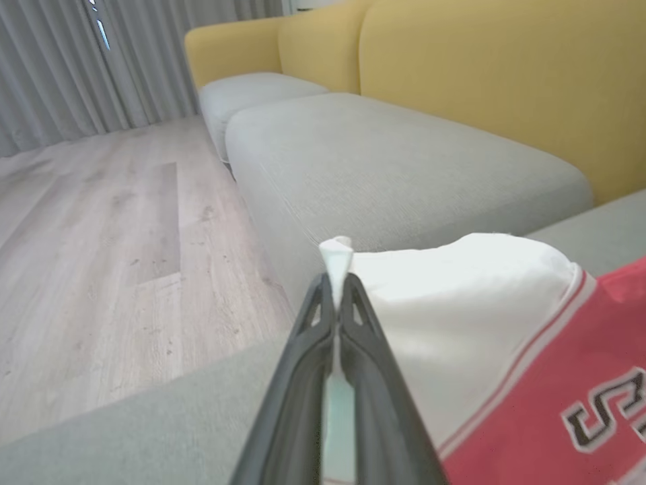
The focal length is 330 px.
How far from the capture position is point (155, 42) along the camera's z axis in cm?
278.6

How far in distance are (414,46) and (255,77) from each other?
1324 mm

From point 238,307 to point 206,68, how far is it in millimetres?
2039

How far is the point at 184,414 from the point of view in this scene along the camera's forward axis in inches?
9.82

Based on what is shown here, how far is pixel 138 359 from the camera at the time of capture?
0.767 m

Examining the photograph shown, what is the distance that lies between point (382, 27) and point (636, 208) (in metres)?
1.076

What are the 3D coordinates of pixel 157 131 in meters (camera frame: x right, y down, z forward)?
(-1.344, -0.898, 2.723)

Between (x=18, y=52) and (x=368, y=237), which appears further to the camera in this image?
(x=18, y=52)

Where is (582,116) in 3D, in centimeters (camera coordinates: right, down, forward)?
(50.0, -24.3, 61.2)

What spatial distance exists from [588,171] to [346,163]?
477 mm

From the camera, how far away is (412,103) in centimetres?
110.8

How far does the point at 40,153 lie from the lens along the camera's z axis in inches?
103.22

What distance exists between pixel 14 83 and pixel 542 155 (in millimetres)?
3615

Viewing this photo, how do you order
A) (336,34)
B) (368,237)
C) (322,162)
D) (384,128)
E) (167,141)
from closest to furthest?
(368,237) < (322,162) < (384,128) < (336,34) < (167,141)

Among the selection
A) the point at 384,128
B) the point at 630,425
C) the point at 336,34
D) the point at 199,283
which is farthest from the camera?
the point at 336,34

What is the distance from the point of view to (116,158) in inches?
87.20

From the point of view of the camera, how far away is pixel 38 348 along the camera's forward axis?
2.724ft

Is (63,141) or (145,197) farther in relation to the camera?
(63,141)

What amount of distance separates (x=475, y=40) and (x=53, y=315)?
1359 millimetres

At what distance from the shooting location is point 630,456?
0.160m

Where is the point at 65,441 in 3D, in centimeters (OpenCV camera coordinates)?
(-20.4, 15.7, 25.0)

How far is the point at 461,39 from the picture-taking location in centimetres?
85.1

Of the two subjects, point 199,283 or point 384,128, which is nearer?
point 384,128
